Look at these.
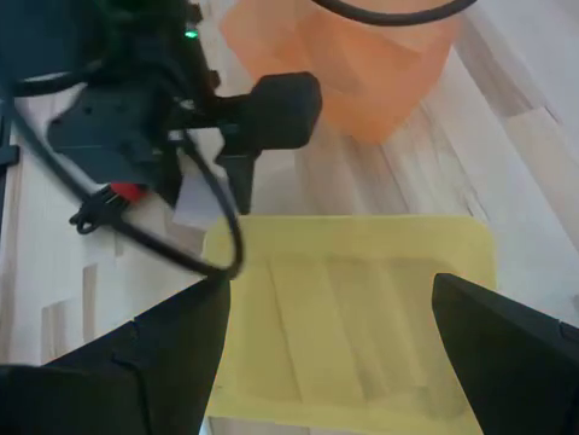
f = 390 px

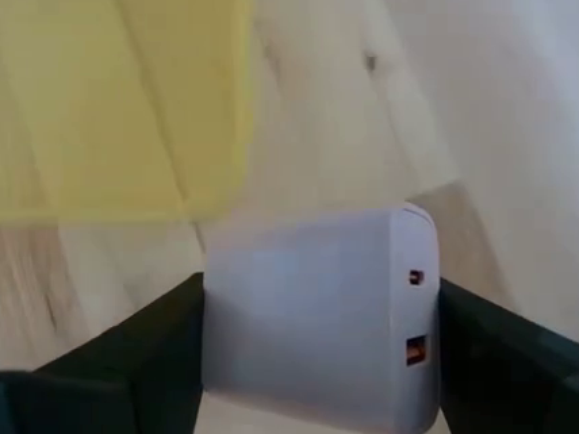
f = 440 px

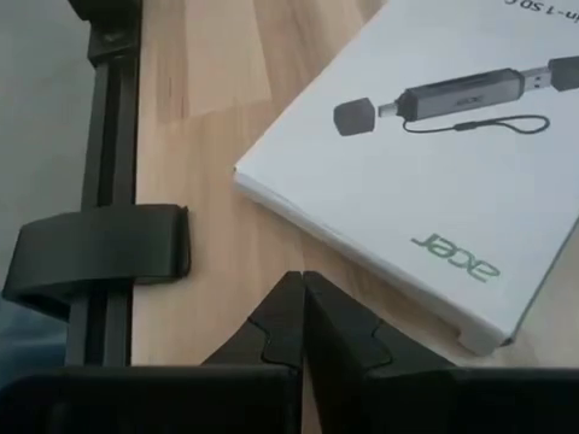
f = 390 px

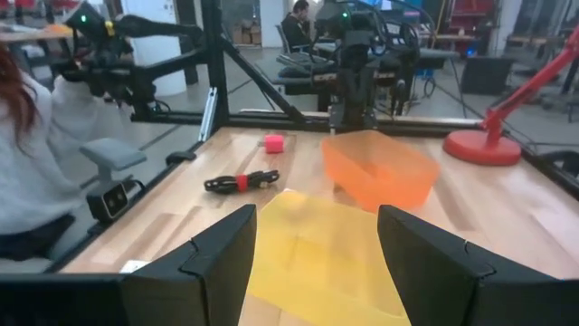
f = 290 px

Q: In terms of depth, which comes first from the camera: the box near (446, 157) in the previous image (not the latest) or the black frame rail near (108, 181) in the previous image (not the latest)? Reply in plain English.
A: The nearer to the camera, of the box near (446, 157) in the previous image (not the latest) and the black frame rail near (108, 181) in the previous image (not the latest), is the box.
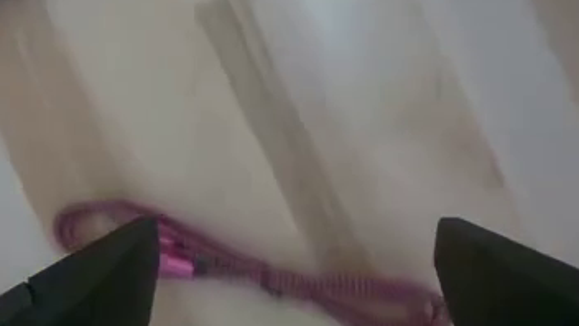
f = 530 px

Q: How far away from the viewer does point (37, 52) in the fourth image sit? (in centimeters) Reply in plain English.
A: Point (37, 52) in the fourth image is at a depth of 297.7 cm.
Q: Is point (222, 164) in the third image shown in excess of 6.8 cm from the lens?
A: Yes
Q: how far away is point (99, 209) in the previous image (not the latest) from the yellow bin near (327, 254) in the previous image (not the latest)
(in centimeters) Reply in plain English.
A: Measured point to point, the yellow bin near (327, 254) in the previous image (not the latest) and point (99, 209) in the previous image (not the latest) are 32.6 cm apart.
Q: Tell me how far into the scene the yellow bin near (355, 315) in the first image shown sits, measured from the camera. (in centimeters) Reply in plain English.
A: Measured from the camera, the yellow bin near (355, 315) in the first image shown is 29.4 cm away.
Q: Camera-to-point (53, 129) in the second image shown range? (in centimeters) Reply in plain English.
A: The scene depth at point (53, 129) in the second image shown is 14.7 cm.
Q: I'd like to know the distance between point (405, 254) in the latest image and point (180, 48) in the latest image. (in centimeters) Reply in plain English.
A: The distance separating point (405, 254) in the latest image and point (180, 48) in the latest image is roughly 12.5 cm.
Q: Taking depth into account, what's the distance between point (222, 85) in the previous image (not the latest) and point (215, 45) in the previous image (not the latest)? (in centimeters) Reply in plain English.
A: Going straight from point (222, 85) in the previous image (not the latest) to point (215, 45) in the previous image (not the latest) covers 9.8 cm.
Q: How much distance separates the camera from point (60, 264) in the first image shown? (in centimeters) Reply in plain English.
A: Seen from the camera, point (60, 264) in the first image shown lies at a depth of 38.0 cm.
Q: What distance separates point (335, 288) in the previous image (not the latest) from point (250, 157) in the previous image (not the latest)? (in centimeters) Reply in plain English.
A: Measured point to point, point (335, 288) in the previous image (not the latest) and point (250, 157) in the previous image (not the latest) are 37.6 cm apart.
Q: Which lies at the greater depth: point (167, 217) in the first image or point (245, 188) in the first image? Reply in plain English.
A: Ranking point (167, 217) in the first image and point (245, 188) in the first image by depth, the farther comes out as point (167, 217) in the first image.
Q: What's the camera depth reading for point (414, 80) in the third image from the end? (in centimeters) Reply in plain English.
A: Point (414, 80) in the third image from the end is at a depth of 12.5 cm.
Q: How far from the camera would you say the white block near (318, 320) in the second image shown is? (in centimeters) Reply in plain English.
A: The z-distance from the camera to the white block near (318, 320) in the second image shown is 8.5 cm.
